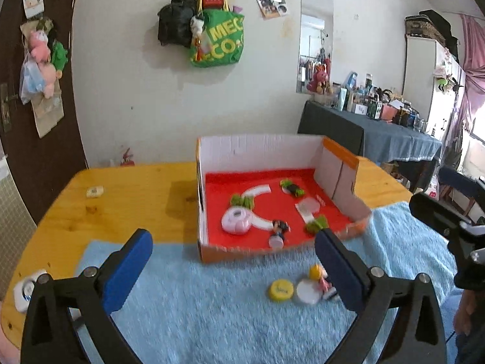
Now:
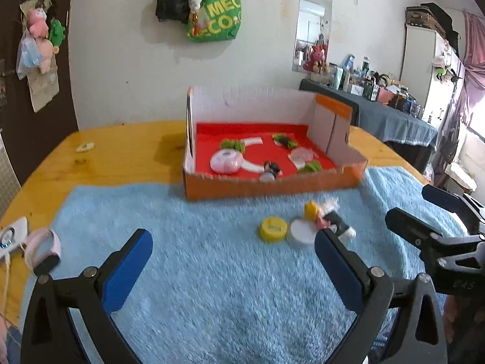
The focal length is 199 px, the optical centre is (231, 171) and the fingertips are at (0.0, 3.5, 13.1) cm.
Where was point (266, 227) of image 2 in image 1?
[274, 290]
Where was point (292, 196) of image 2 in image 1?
[299, 253]
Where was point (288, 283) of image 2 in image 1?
[292, 337]
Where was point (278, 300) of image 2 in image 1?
[283, 351]
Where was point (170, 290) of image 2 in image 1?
[194, 346]
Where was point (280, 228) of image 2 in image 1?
[287, 291]
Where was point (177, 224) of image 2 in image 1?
[195, 288]
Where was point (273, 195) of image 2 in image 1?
[282, 253]
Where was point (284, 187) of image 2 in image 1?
[292, 249]
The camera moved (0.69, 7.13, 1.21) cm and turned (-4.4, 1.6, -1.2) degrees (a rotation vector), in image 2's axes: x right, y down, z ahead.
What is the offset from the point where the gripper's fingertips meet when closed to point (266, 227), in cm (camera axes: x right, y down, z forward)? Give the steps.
Same point in image 1: (274, 290)
Lens distortion: too large to triangulate
Depth ≈ 21.2 cm
Right of the camera ≈ 3.8 cm
Down from the camera ≈ 6.2 cm
Offset = (right, down, depth) - fingertips = (3.8, 6.2, 21.2) - (0.0, 3.5, 13.1) = (3.8, 2.7, 8.1) cm
If I closed now, would that point be between the fingertips? no
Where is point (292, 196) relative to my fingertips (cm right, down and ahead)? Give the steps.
Same point in image 1: (299, 253)
Lens distortion: too large to triangulate
Depth ≈ 27.3 cm
Right of the camera ≈ 8.7 cm
Down from the camera ≈ 3.6 cm
Offset = (right, down, depth) - fingertips = (8.7, 3.6, 27.3) - (0.0, 3.5, 13.1) = (8.7, 0.1, 14.2) cm
If I closed now, would that point be between the fingertips? no
